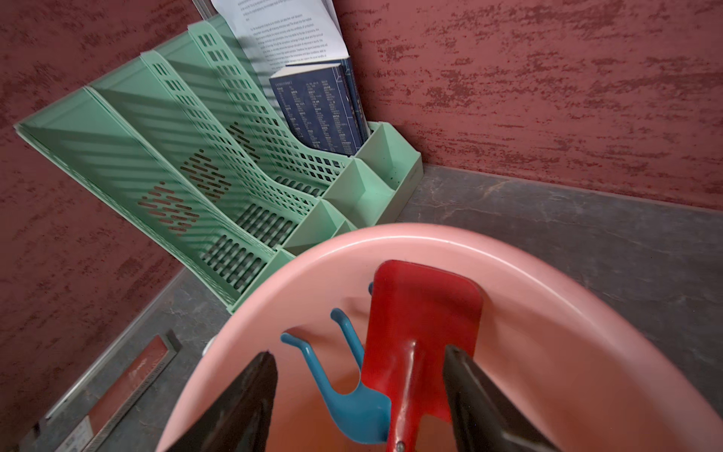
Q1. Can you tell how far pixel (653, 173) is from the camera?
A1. Pixel (653, 173) appears at a camera distance of 296 mm.

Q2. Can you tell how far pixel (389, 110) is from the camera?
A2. Pixel (389, 110) appears at a camera distance of 436 mm.

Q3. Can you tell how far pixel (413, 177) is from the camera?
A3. Pixel (413, 177) appears at a camera distance of 398 mm.

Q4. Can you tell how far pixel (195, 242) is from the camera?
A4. Pixel (195, 242) appears at a camera distance of 474 mm.

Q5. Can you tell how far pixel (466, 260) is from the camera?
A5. Pixel (466, 260) appears at a camera distance of 136 mm.

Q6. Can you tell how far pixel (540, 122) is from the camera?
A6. Pixel (540, 122) appears at a camera distance of 321 mm.

